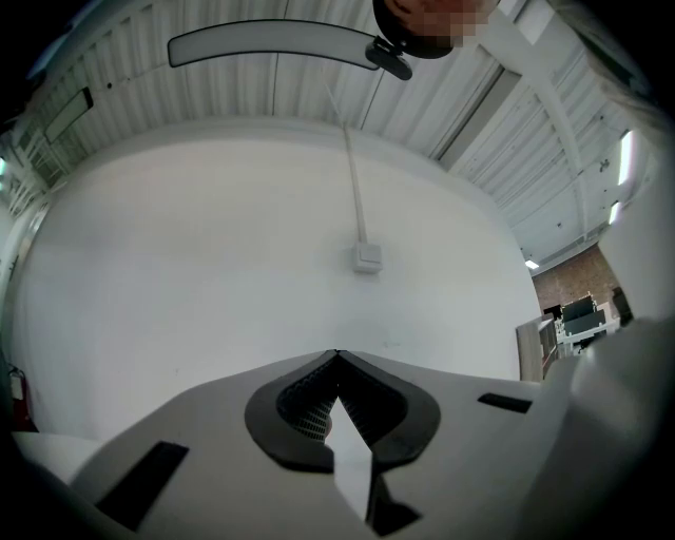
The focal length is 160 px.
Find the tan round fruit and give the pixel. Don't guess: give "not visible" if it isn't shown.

not visible

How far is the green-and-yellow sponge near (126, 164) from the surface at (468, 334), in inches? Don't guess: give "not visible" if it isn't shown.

not visible

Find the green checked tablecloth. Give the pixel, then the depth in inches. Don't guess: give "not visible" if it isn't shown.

not visible

